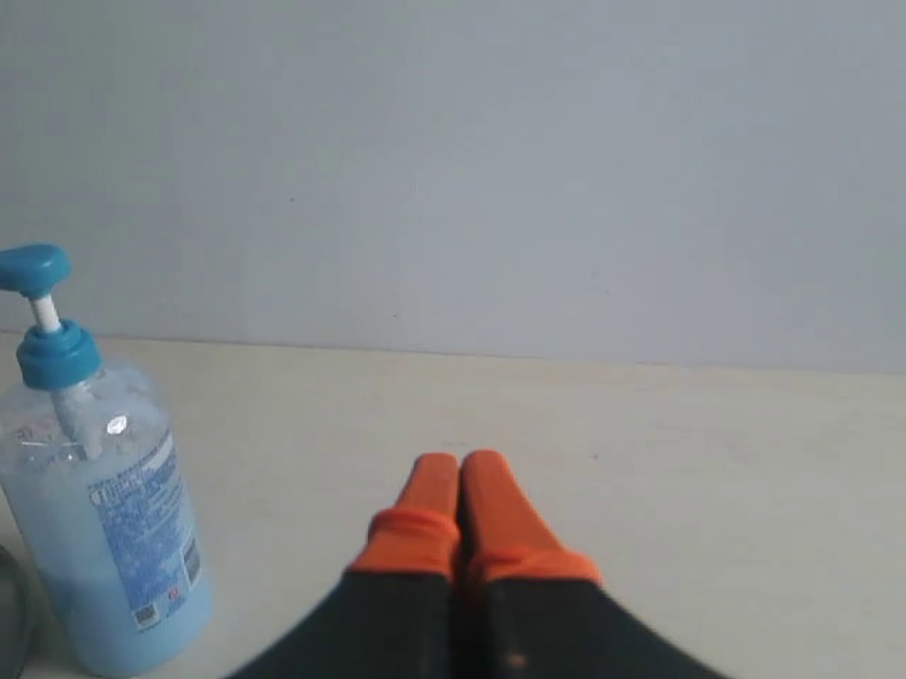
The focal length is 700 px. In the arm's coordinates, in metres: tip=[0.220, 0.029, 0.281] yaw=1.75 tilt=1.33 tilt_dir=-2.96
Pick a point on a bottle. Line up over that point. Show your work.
Bottle: pixel (89, 473)
Where the gripper would land: below the image
Offset right in the image ≈ -0.177 m
Offset up in the image ≈ 0.164 m
Image right, in the arm's axes = (cos(yaw), sin(yaw)) = (cos(1.75), sin(1.75)) = (-0.178, 0.984)
Image up, in the arm's axes = (-sin(yaw), cos(yaw)) = (-0.984, -0.178)
Move = offset right × image right + offset up × image up = -0.177 × (-0.178, 0.984) + 0.164 × (-0.984, -0.178) = (-0.130, -0.203) m
New position = tip + move = (0.220, 0.029) + (-0.130, -0.203) = (0.090, -0.174) m
Distance to move = √((-0.130)² + (-0.203)²) = 0.241 m
Lined up already (within 0.02 m)? 0.241 ≥ 0.02, so no
